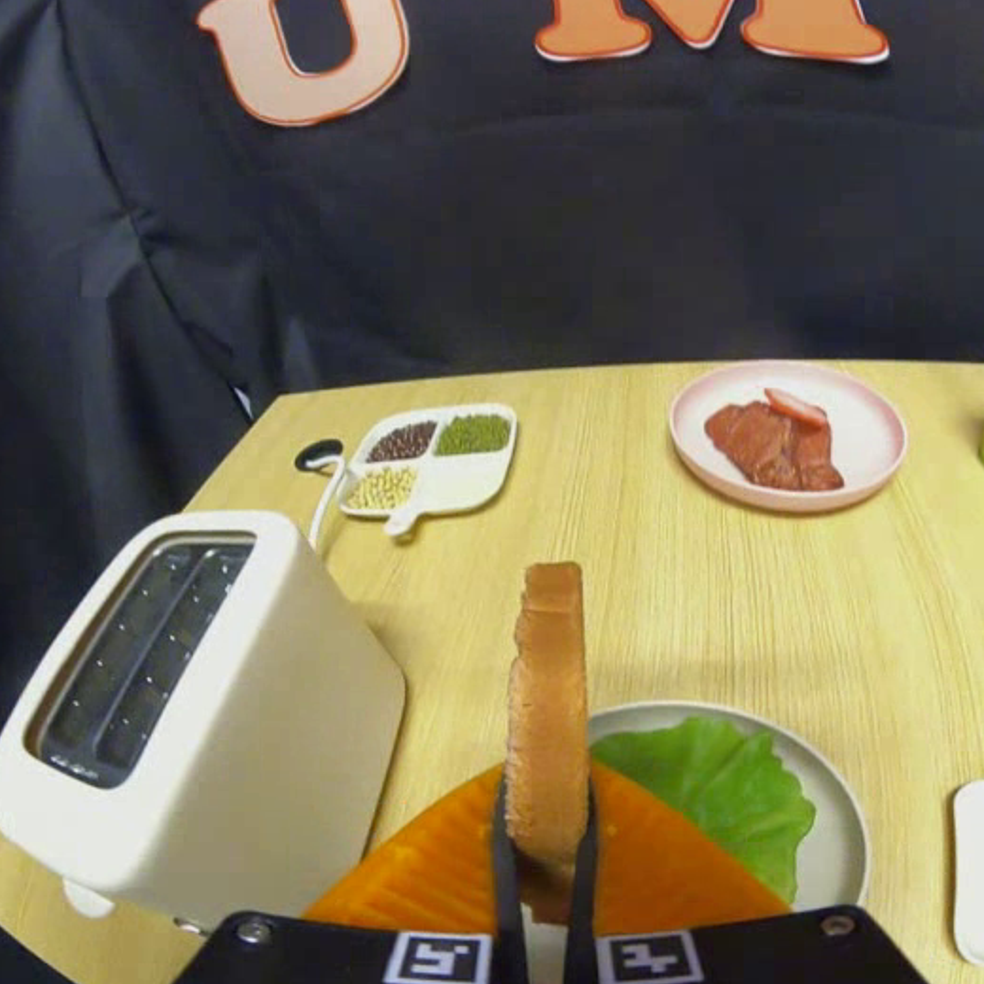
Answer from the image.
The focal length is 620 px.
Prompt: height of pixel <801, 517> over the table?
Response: 0.0 cm

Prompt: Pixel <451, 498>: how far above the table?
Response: 1.6 cm

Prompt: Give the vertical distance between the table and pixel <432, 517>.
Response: 0.0 cm

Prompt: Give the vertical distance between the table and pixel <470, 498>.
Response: 1.5 cm

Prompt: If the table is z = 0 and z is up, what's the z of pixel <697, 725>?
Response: 2.5 cm

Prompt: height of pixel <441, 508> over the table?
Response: 1.6 cm

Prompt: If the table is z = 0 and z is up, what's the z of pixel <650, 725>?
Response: 2.2 cm

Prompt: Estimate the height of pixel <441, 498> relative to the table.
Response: 1.7 cm

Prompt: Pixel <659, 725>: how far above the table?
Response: 2.2 cm

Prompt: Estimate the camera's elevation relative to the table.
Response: 33.1 cm

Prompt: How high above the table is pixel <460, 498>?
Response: 1.6 cm

